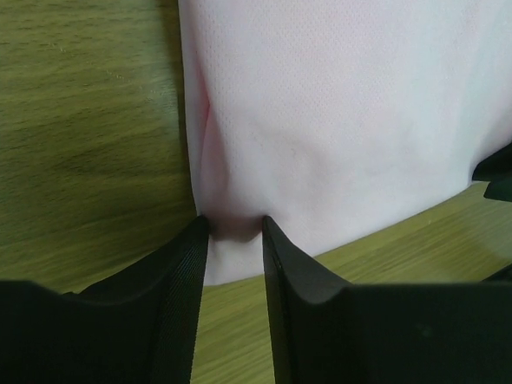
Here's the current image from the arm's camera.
<question>Forward gap along the tool axis between gripper tips and the pink cloth at <351, 93>?</question>
<answer>About 5.0 cm</answer>
<question>Which way must you shift to be aligned with the pink cloth at <351, 93>: left or right?</question>
<answer>Right</answer>
